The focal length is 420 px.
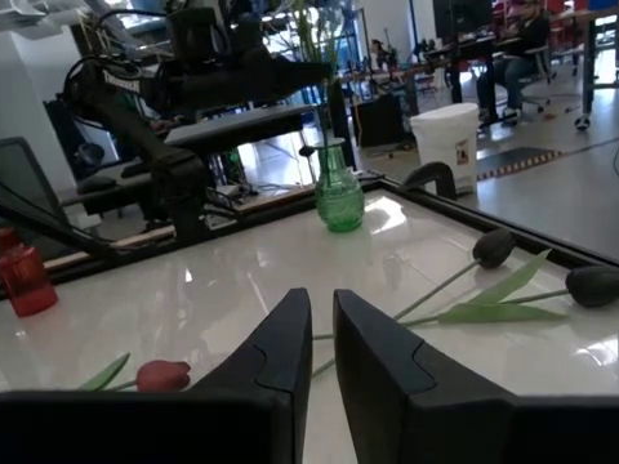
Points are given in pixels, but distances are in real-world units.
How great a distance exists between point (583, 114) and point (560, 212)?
2399 millimetres

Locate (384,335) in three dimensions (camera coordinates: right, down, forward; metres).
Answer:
(0.014, 0.019, 0.076)

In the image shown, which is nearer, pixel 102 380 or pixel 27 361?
pixel 102 380

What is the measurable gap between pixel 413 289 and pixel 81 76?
644mm

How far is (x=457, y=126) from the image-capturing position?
3.016 meters

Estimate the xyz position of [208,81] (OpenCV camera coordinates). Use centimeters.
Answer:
(-13.8, -20.4, 55.5)

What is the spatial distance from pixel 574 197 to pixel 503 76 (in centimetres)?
263.6

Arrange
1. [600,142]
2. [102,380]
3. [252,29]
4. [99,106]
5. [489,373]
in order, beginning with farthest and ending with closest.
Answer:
[600,142] → [99,106] → [252,29] → [102,380] → [489,373]

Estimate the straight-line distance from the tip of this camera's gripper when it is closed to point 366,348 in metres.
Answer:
0.035

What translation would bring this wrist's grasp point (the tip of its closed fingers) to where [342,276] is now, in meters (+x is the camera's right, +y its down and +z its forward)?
(0.035, 0.036, 0.399)

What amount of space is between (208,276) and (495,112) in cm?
505.2

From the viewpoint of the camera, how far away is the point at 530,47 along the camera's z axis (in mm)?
4711

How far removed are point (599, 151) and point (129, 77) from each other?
12.744 feet

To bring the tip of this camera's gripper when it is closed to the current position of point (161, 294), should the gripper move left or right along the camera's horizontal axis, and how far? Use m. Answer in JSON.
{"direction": "left", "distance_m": 0.210}

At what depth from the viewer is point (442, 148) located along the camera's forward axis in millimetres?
3072

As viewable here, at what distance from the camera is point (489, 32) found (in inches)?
185.55

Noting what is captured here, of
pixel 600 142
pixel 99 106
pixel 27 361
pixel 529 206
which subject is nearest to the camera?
pixel 27 361

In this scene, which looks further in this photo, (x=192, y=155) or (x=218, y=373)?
(x=192, y=155)

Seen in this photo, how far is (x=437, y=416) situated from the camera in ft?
0.170

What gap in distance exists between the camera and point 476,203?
3.011m

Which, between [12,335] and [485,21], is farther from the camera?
[485,21]

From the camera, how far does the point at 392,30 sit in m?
5.400

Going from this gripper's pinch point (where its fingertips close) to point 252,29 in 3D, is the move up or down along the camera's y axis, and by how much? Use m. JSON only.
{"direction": "up", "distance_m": 0.284}

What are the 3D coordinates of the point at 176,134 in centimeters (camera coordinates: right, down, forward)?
(-40.9, -29.8, 124.3)

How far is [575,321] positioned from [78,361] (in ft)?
1.620

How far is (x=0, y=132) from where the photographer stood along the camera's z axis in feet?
16.082

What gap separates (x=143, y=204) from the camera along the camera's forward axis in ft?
3.850
